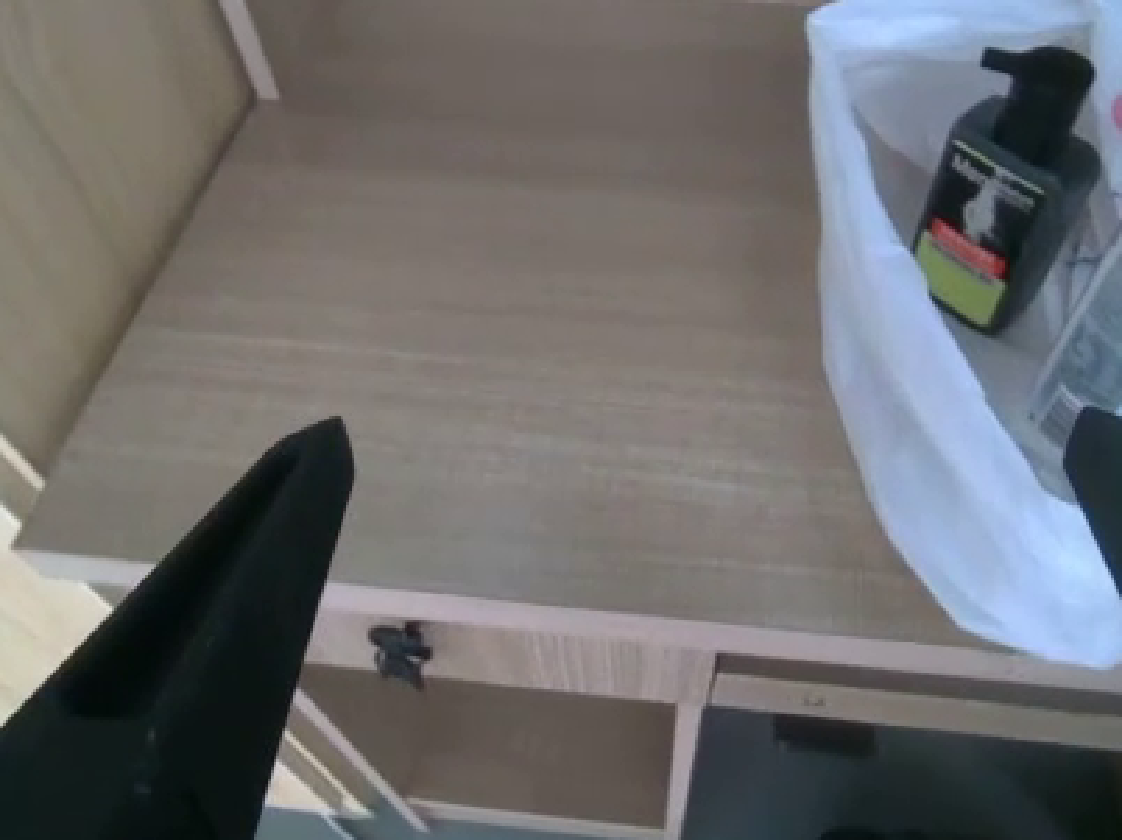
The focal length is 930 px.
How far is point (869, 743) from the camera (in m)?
1.095
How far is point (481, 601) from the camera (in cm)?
40.0
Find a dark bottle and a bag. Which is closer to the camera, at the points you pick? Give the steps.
Dark bottle: at (1020, 171), depth: about 41.0 cm
Bag: at (933, 383), depth: about 34.0 cm
Depths: 34.0 < 41.0
Answer: bag
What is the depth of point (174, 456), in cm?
44.1
